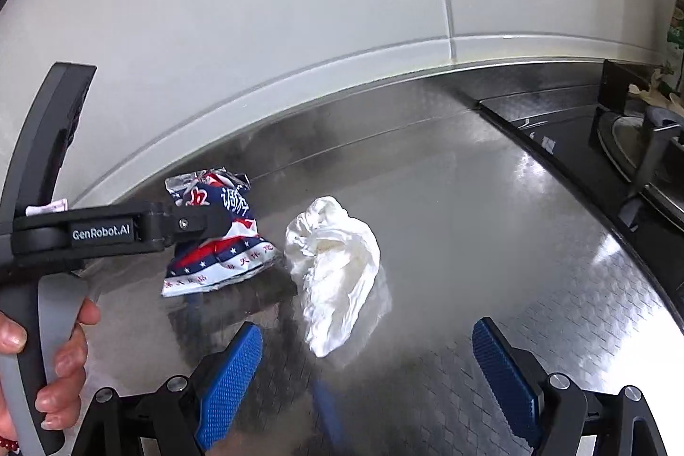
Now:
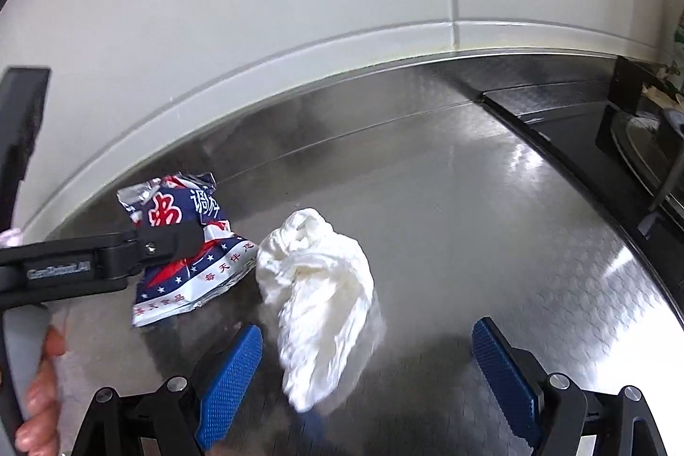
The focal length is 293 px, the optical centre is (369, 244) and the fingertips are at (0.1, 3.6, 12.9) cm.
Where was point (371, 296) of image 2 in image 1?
[378, 265]
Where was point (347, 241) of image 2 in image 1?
[359, 223]
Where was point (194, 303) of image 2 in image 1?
[216, 285]
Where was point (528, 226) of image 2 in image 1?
[525, 228]
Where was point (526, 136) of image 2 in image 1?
[518, 139]
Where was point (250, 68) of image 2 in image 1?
[271, 83]
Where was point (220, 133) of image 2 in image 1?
[244, 139]
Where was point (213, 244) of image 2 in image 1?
[237, 240]
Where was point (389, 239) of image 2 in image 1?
[395, 239]
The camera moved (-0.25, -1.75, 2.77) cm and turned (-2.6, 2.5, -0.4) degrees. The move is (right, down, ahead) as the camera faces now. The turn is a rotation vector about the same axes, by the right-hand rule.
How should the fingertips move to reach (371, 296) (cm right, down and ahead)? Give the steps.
Match in image 1: (378, 265)
Lens distortion: small
With the camera's turn undone = (378, 265) rotated by (2.6, -2.5, 0.4) degrees = (365, 252)
Shift in y = 252 − 296 = -44 px
Pixels from centre = 252 − 244 = 8 px
Depth = (focal length × move down − pixels from centre × move ahead) / shift = (293 × (-1.75) − 8 × 2.77) / (-44) = (-512.75 − 22.16) / (-44) = -534.91 / (-44) = 12.2 cm
Right of the camera = (x − centre x) × depth / focal length = (371 − 369) × 12.2 / 293 = 0.1 cm
Down from the camera = (y − centre y) × depth / focal length = (296 − 244) × 12.2 / 293 = 2.2 cm
From the fingertips = (right, down, depth) − fingertips = (0.1, 2.2, 12.2) − (0.1, 3.6, 12.9) = (0.0, -1.4, -0.7) cm
Between the fingers? maybe
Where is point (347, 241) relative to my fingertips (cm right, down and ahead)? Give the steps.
Match in image 1: (359, 223)
Lens distortion: small
With the camera's turn undone = (359, 223) rotated by (2.6, -2.5, 0.4) degrees = (346, 209)
Shift in y = 209 − 241 = -32 px
Pixels from centre = 209 − 244 = -35 px
Depth = (focal length × move down − pixels from centre × move ahead) / shift = (293 × (-1.75) − (-35) × 2.77) / (-32) = (-512.75 − (-96.95)) / (-32) = -415.8 / (-32) = 13.0 cm
Right of the camera = (x − centre x) × depth / focal length = (347 − 369) × 13.0 / 293 = -1.0 cm
Down from the camera = (y − centre y) × depth / focal length = (241 − 244) × 13.0 / 293 = -0.1 cm
From the fingertips = (right, down, depth) − fingertips = (-1.0, -0.1, 13.0) − (0.1, 3.6, 12.9) = (-1.1, -3.7, 0.1) cm
Between the fingers? no
